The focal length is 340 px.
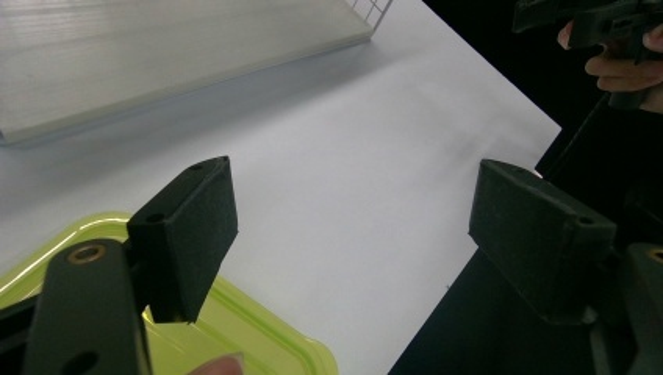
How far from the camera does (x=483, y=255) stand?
330mm

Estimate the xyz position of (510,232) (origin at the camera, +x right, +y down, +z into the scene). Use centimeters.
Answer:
(4.8, 1.2, 9.0)

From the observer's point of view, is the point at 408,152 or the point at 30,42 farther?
the point at 408,152

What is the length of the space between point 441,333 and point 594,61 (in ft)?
0.92

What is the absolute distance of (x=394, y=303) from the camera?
264mm

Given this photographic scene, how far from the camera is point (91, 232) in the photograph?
20.6 centimetres

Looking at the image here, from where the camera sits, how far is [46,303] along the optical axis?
0.178 feet

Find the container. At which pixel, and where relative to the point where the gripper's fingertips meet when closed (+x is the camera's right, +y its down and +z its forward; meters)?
(258,346), offset (-0.050, 0.103, 0.102)

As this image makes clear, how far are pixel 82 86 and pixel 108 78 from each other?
19mm

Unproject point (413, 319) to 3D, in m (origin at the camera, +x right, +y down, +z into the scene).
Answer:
(0.064, 0.102, 0.263)

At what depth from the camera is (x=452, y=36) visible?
22.43 inches

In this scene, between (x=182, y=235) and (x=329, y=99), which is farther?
(x=329, y=99)

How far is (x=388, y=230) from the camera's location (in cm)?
29.9

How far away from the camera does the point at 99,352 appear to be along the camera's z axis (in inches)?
1.82

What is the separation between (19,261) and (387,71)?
39.4 cm

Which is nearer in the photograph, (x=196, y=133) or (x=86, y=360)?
(x=86, y=360)

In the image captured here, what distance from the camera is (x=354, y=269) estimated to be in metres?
0.27

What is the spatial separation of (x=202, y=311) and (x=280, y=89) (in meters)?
0.22
